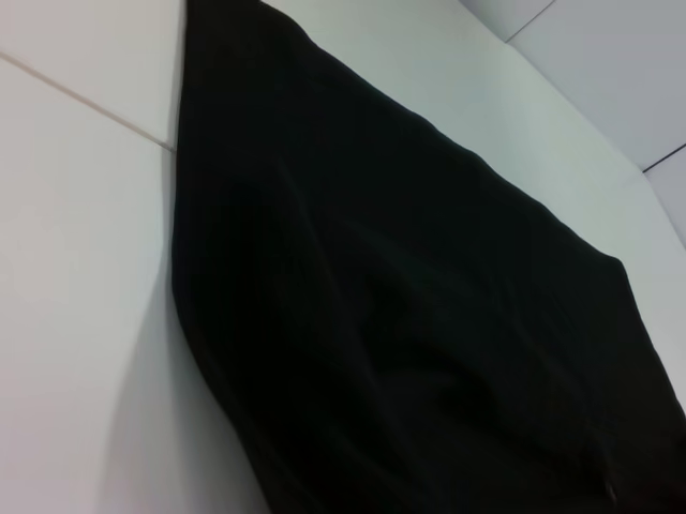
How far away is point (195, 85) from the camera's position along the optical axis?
13.33 inches

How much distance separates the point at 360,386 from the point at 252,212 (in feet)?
0.31

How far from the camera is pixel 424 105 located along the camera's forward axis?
0.56 meters

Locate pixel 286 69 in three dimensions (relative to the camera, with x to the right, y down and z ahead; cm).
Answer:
(-3.0, -12.0, 40.9)

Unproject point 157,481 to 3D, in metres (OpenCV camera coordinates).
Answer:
(-0.057, 0.071, 0.211)

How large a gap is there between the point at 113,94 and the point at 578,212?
555 mm

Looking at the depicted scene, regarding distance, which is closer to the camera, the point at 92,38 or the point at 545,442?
the point at 92,38

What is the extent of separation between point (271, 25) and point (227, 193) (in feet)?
0.55

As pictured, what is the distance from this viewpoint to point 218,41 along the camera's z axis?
0.37m

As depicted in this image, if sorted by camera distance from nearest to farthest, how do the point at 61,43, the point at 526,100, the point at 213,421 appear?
the point at 213,421 → the point at 61,43 → the point at 526,100

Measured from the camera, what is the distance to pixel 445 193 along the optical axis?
48.3 centimetres

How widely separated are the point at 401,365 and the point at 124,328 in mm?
145

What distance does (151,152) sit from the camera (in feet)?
0.96

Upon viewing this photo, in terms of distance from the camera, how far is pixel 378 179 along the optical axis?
421 mm

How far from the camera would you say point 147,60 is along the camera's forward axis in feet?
1.06

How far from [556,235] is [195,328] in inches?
17.11

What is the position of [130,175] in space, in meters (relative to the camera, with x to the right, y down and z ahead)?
(-0.086, -0.036, 0.275)

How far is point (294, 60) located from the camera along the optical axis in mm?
421

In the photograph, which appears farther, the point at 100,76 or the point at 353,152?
the point at 353,152

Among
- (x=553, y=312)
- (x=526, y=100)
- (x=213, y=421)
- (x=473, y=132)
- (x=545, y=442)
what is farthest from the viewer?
(x=526, y=100)

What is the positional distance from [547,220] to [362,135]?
242 mm

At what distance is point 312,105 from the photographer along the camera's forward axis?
0.41 m

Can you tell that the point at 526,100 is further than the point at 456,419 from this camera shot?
Yes
